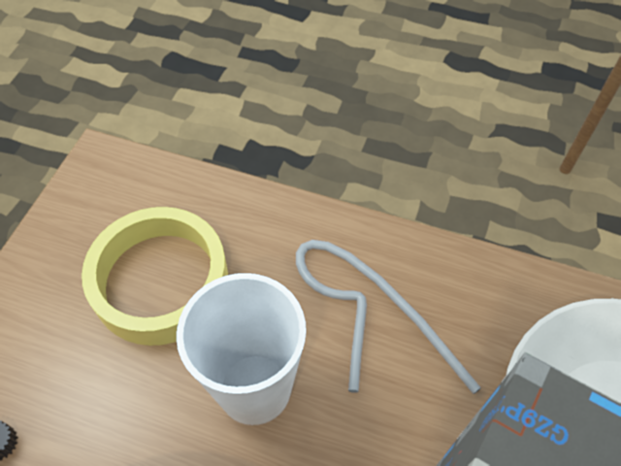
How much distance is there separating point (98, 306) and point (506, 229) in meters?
1.17

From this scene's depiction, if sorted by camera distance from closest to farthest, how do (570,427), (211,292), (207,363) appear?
(570,427) → (211,292) → (207,363)

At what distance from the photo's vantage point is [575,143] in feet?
4.68

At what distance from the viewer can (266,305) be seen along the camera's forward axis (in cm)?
35.7

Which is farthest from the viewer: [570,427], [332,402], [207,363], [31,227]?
[31,227]

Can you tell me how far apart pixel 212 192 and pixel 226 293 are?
153 mm

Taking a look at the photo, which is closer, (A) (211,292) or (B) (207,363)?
(A) (211,292)

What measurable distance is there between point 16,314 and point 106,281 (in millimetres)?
62

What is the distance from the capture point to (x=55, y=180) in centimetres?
48.9

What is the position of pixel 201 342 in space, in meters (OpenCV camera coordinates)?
(-0.061, 0.061, 0.353)

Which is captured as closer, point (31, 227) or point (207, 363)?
point (207, 363)

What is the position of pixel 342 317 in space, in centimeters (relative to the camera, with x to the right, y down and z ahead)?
(2.1, 5.7, 42.8)

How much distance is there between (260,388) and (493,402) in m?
0.13

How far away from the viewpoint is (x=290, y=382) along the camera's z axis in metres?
0.34

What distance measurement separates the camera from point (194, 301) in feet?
1.09

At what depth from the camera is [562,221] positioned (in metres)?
1.44

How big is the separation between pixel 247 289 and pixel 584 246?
1237 mm

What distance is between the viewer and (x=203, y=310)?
34.3 cm

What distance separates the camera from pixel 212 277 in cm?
41.8

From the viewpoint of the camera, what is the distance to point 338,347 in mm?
417

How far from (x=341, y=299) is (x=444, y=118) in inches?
49.52

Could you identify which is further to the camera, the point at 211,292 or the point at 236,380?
the point at 236,380

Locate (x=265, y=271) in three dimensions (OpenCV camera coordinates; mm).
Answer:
(-32, 27, 447)
